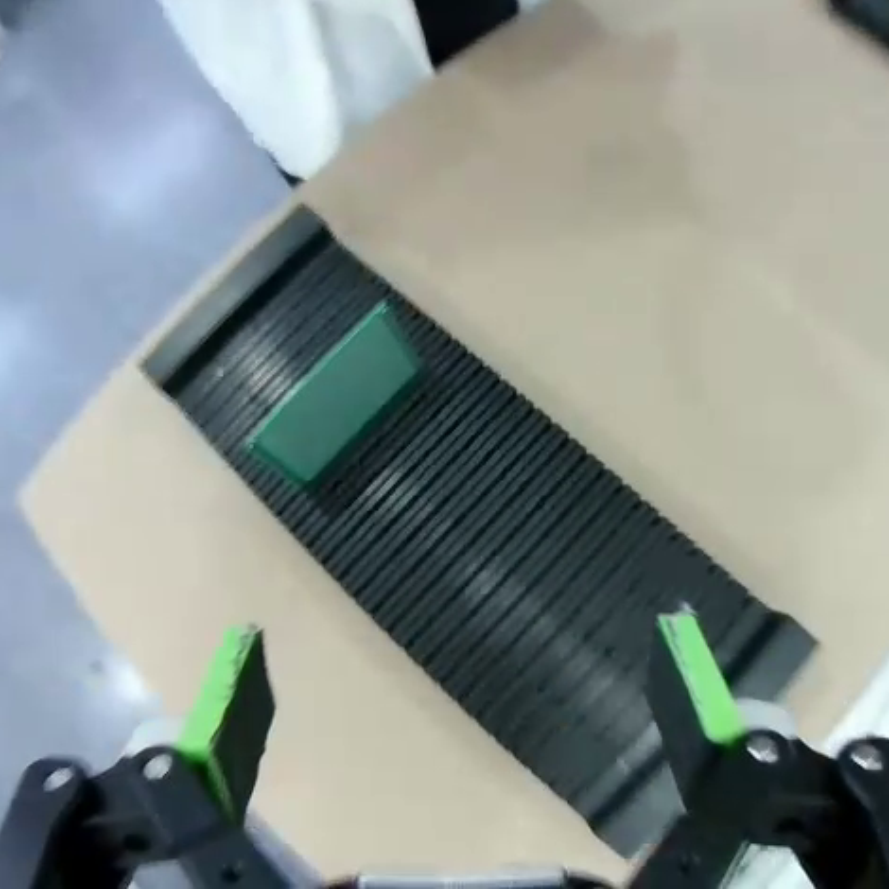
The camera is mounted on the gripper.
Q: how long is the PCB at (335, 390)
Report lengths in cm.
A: 11.9 cm
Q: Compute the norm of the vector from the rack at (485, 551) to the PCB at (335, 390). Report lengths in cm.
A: 13.9 cm
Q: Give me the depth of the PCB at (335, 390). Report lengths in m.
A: 0.429 m
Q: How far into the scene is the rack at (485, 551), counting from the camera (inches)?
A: 17.0 in
